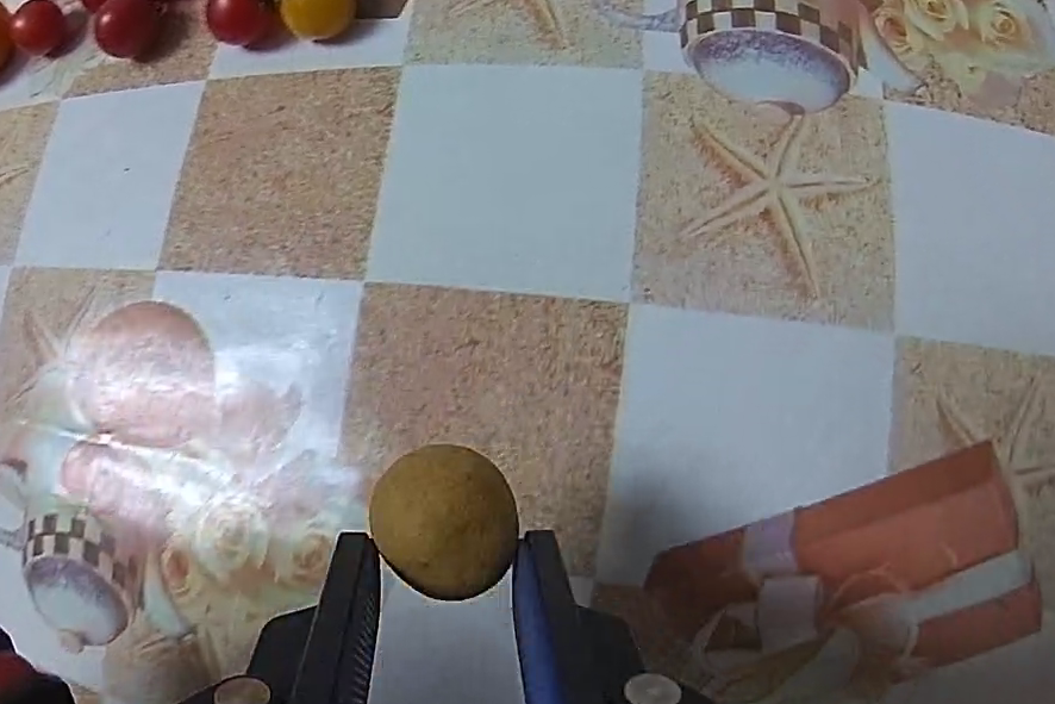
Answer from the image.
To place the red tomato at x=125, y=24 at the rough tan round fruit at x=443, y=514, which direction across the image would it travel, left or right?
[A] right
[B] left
A
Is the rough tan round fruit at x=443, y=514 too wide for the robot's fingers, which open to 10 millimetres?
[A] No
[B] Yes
B
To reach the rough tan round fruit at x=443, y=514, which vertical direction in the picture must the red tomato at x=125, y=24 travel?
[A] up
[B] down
B
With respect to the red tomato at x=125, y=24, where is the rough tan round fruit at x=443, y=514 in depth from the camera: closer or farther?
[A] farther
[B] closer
B
